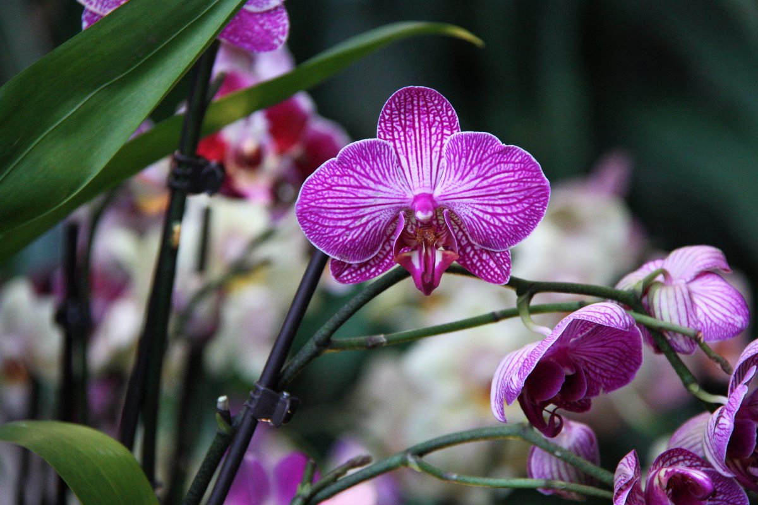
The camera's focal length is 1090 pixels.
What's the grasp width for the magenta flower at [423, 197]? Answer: ~8.1 centimetres.
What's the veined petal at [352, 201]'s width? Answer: ~4.0 centimetres.
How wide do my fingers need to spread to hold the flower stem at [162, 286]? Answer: ~0.7 centimetres.
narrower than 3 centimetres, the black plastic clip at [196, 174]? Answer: Yes.
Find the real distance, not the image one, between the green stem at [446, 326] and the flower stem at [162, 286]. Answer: ~11.5 centimetres.
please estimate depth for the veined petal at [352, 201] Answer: ~34.9 centimetres.
